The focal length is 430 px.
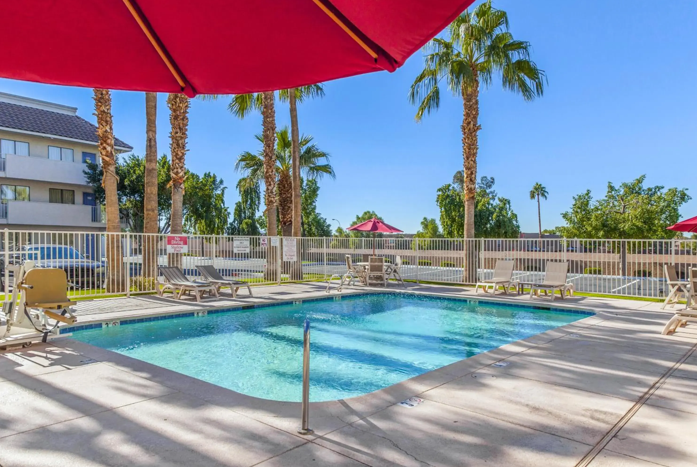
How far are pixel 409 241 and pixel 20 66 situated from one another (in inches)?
599

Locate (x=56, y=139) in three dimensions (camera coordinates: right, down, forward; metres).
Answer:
(-16.79, -5.42, 24.70)

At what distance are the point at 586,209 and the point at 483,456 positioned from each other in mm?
40348

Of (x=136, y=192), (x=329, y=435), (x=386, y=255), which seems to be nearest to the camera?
(x=329, y=435)

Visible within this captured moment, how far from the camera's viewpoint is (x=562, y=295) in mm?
11510

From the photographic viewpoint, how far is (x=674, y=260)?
36.6ft

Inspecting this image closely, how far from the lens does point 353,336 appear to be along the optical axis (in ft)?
27.3

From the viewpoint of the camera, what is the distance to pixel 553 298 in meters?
11.3

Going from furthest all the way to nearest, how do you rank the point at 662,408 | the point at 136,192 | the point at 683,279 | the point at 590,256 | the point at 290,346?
the point at 136,192, the point at 590,256, the point at 683,279, the point at 290,346, the point at 662,408

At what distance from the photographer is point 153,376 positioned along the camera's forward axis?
471 centimetres

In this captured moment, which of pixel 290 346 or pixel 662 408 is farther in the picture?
pixel 290 346

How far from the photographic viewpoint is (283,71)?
2.16 meters

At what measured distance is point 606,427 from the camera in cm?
343

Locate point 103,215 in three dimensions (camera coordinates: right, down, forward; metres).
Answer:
(-15.43, -1.12, 27.06)

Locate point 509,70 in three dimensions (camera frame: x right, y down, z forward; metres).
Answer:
(5.32, -5.43, 14.25)

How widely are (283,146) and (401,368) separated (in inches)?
645

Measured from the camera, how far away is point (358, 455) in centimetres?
290

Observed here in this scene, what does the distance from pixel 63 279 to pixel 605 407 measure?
279 inches

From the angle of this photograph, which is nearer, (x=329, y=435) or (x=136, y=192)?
(x=329, y=435)

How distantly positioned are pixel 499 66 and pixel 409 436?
14.2 meters

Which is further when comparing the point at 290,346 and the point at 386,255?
the point at 386,255

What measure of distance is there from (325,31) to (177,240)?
11.2 m

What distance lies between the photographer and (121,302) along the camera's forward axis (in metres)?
10.3
